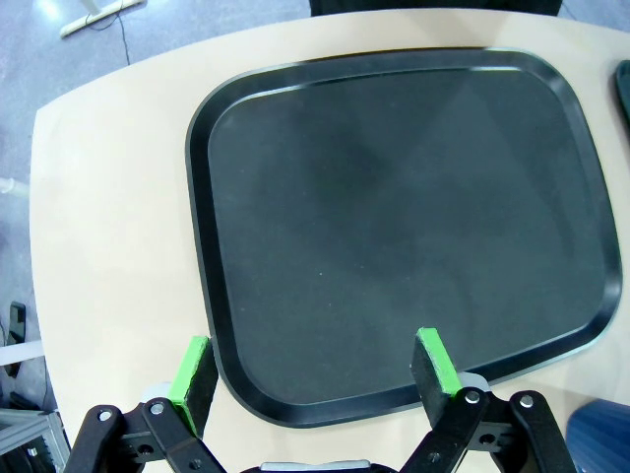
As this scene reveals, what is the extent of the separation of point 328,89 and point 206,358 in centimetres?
22.2

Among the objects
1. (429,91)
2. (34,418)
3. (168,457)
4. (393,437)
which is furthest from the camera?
(34,418)

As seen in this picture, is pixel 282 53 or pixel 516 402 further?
pixel 282 53

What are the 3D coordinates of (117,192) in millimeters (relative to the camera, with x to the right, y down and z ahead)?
(-164, -42, 265)

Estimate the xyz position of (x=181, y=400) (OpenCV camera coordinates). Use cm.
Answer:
(-3.9, 4.6, 9.3)

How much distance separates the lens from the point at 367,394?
238mm

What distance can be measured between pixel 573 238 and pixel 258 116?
280 millimetres

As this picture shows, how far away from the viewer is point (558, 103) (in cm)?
25.8

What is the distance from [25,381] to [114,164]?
1.493m

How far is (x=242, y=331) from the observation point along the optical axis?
24.6 cm

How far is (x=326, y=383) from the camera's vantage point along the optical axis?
0.241 metres

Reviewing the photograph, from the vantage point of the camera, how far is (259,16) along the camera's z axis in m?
1.228

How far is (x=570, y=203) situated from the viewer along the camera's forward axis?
0.818 ft

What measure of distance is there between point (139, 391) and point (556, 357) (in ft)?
1.099

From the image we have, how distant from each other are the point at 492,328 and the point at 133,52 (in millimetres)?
1605

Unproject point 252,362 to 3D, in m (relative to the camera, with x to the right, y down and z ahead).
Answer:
(-0.044, 0.086, 0.244)

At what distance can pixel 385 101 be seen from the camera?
26.1cm

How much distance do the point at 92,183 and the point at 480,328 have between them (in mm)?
339

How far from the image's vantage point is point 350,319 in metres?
0.245

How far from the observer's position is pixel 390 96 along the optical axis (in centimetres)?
26.2

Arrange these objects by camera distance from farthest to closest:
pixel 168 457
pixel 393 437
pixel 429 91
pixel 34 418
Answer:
pixel 34 418 > pixel 429 91 > pixel 393 437 > pixel 168 457

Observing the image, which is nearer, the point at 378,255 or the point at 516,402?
the point at 516,402

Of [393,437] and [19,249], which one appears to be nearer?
[393,437]
